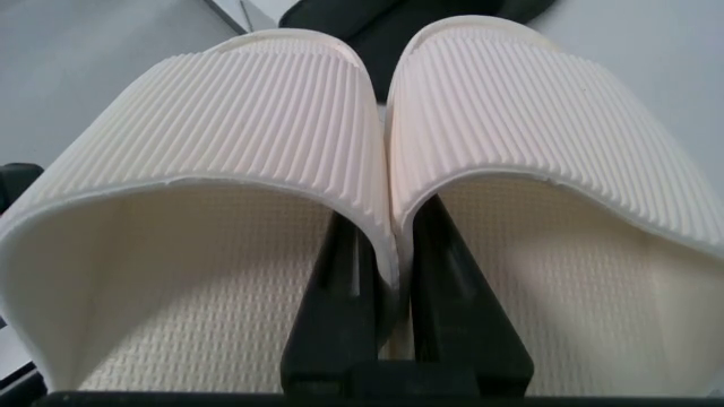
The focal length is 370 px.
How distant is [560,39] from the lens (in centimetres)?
31.2

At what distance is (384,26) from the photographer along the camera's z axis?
310 mm

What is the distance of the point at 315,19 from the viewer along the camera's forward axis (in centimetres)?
32.3

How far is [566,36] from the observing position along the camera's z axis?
1.029ft
